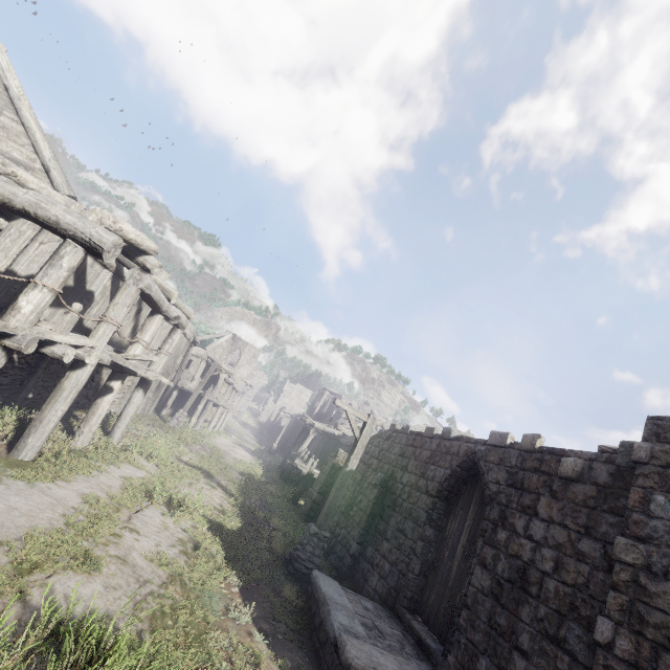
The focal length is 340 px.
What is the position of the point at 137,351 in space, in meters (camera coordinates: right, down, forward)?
(-6.04, 0.50, 10.26)

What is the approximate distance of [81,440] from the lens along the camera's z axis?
30.6ft

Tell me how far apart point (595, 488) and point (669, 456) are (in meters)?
1.32

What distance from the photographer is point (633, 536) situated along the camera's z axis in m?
4.65

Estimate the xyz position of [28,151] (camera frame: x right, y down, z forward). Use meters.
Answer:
(-8.01, -4.81, 8.77)

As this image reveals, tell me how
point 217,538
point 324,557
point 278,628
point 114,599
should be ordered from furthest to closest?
point 324,557, point 217,538, point 278,628, point 114,599

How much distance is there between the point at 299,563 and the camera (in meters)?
9.03

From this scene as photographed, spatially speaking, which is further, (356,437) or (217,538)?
(356,437)

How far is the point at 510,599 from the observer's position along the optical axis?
19.7 feet

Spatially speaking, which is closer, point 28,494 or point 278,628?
point 28,494

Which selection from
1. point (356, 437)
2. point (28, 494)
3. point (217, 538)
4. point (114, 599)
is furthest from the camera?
point (356, 437)

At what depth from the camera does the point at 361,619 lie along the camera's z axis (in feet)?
22.9

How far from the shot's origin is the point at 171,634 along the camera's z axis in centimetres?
462

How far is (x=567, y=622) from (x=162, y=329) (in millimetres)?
17954

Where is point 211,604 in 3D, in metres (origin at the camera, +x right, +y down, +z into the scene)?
(-2.14, 4.68, 5.82)

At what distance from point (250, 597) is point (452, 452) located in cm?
603

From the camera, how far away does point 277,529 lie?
12.0 meters

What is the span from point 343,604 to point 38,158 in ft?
43.0

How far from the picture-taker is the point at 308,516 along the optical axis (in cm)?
1573

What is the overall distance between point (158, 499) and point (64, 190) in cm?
831

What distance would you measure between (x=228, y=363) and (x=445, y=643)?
5095 centimetres

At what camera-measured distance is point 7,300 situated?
7.65 metres

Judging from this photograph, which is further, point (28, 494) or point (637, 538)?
point (28, 494)
